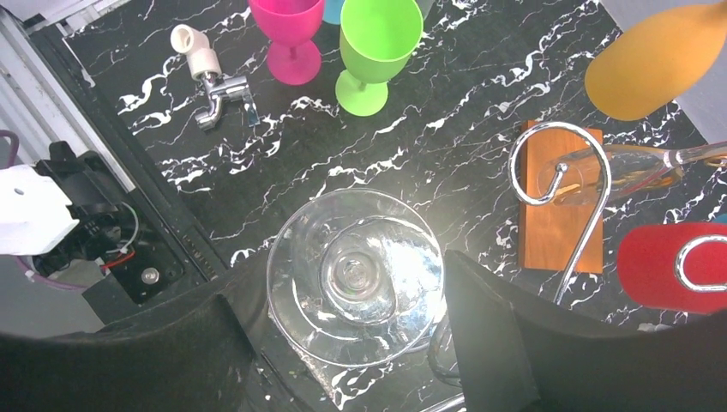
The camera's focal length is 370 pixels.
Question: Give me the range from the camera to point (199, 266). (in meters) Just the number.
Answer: 0.48

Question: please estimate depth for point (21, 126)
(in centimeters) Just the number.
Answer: 47

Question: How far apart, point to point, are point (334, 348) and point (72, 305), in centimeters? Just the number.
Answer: 47

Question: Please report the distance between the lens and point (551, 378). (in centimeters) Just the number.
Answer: 7

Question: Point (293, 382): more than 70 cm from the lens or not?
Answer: no

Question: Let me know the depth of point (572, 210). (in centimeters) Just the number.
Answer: 53

